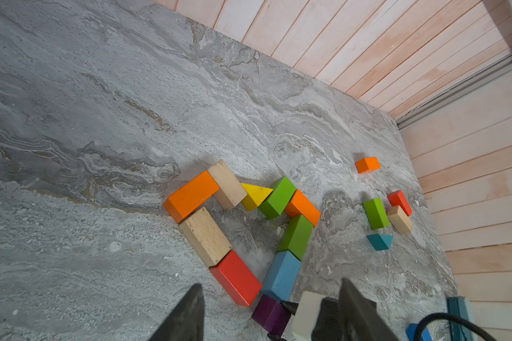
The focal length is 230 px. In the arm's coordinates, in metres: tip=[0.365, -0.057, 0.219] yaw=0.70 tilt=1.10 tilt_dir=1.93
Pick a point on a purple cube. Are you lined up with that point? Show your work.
Purple cube: at (271, 314)
Spot straight below the gripper: (167, 298)
Offset right in the image ~ 0.116 m
Offset up in the image ~ -0.016 m
Image right, in the arm's axes = (cos(yaw), sin(yaw)) = (cos(0.70), sin(0.70)) = (0.765, 0.644)
Image up, in the arm's axes = (-sin(yaw), cos(yaw)) = (-0.644, 0.765)
Move = offset right * image right + offset up * image up = 0.116 * (0.765, 0.644) + (-0.016) * (-0.644, 0.765) = (0.099, 0.062) m
Goal = tip + move = (0.365, -0.057) + (0.099, 0.062) = (0.464, 0.005) m
Distance to move = sqrt(0.099**2 + 0.062**2) = 0.117 m
Lined up (within 0.02 m)? 0.117 >= 0.02, so no
